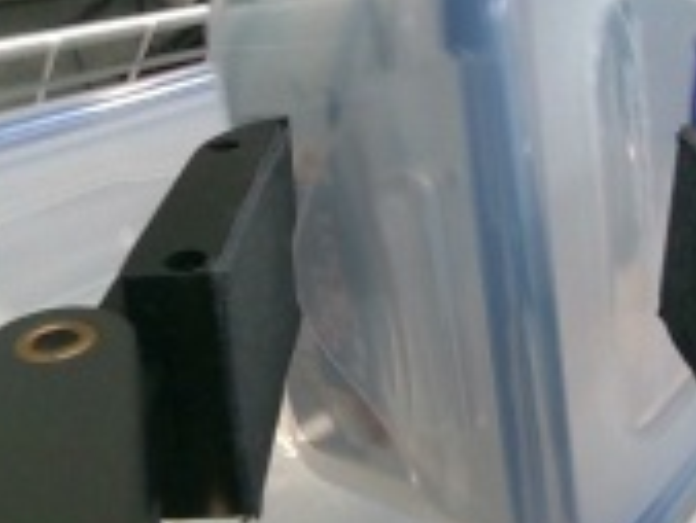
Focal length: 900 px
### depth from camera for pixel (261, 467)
9.1 centimetres

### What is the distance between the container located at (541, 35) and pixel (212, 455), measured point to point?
5.7 centimetres

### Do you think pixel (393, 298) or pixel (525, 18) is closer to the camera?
pixel (525, 18)

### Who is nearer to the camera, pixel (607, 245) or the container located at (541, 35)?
the container located at (541, 35)

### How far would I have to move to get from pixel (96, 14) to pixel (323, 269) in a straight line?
160.0 centimetres

